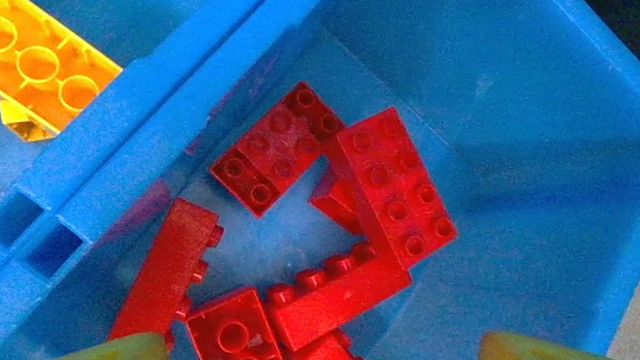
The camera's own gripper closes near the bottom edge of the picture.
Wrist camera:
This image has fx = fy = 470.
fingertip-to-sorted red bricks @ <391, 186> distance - 11.1 cm
